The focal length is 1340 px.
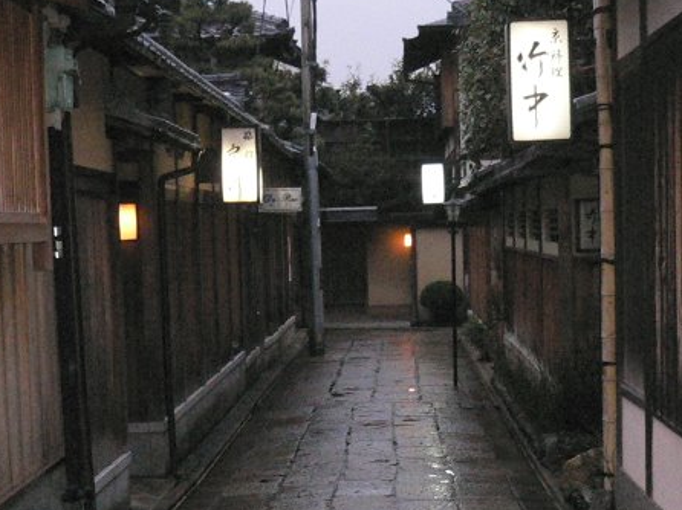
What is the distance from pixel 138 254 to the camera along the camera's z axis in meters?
19.1

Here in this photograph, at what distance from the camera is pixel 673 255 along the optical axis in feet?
38.7

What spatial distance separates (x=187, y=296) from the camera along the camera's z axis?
22879 millimetres

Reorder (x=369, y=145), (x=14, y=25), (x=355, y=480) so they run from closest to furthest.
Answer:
(x=14, y=25) < (x=355, y=480) < (x=369, y=145)

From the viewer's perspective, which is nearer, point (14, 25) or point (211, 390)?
point (14, 25)

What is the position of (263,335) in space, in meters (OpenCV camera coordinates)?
(-2.00, 2.08, 34.62)

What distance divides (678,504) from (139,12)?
26.1ft

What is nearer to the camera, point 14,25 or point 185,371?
point 14,25

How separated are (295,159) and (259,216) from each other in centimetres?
630

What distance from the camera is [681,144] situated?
11.3 metres

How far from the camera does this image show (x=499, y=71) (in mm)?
25966

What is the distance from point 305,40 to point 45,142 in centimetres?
2683

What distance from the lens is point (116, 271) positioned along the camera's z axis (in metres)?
17.3

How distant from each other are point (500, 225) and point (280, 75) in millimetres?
21055

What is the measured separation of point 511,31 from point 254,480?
7.20 m

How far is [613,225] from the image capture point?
14.6 meters

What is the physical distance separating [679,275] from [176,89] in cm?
1266

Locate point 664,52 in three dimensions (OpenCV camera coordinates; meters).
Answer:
(2.83, -1.76, 11.90)

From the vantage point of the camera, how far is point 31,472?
12.0 m

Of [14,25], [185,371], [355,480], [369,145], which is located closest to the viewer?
[14,25]

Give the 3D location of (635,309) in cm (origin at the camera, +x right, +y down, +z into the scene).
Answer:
(298, 55, 1356)

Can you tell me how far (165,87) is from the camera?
20558 millimetres

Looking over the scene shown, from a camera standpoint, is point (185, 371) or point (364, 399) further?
point (364, 399)
